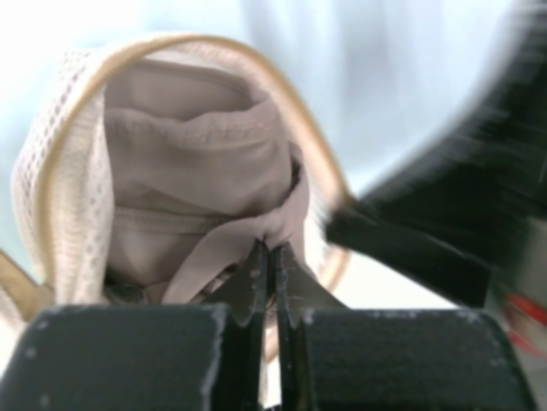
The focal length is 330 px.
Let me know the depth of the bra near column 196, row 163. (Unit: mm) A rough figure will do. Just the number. 140
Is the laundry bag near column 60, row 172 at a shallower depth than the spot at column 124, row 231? Yes.
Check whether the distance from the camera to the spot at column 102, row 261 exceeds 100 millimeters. Yes.
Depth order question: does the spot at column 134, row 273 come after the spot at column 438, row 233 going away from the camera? Yes.
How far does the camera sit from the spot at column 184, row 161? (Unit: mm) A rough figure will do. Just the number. 140
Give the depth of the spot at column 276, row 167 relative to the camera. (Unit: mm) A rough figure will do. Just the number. 146
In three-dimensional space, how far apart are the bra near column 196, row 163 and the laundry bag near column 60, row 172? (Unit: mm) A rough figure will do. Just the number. 49
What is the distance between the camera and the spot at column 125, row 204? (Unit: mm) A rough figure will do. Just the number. 140
